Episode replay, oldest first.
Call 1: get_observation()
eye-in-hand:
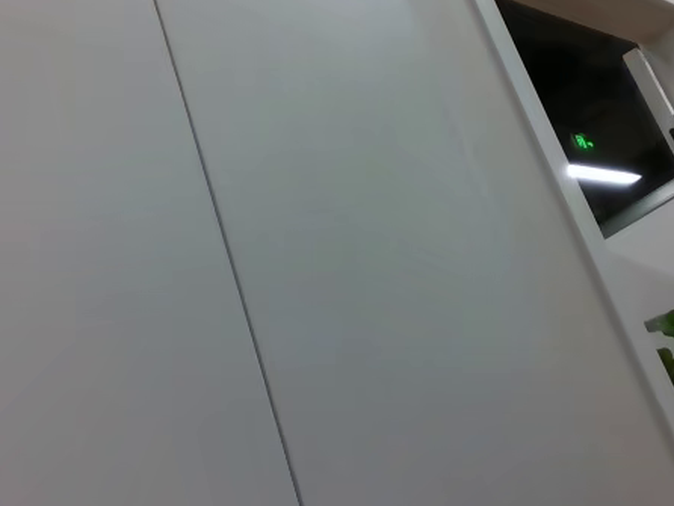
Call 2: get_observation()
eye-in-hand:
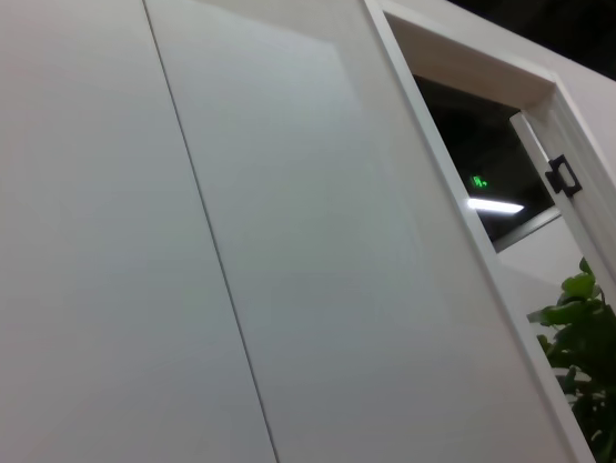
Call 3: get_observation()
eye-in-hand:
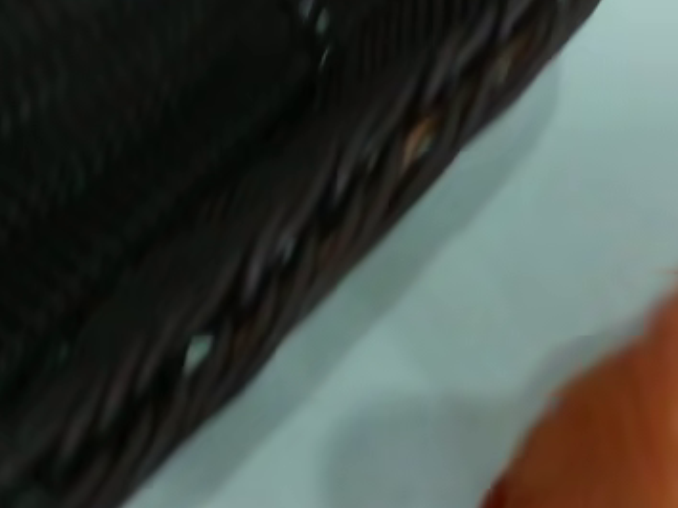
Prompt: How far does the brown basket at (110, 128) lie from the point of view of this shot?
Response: 10.8 inches

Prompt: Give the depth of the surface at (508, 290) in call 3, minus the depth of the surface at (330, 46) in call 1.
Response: -27.8 inches

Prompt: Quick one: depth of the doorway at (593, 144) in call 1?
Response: 195.2 inches

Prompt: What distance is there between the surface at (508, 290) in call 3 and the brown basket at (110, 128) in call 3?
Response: 4.3 inches

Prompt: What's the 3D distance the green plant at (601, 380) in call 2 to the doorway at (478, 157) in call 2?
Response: 93.9 inches

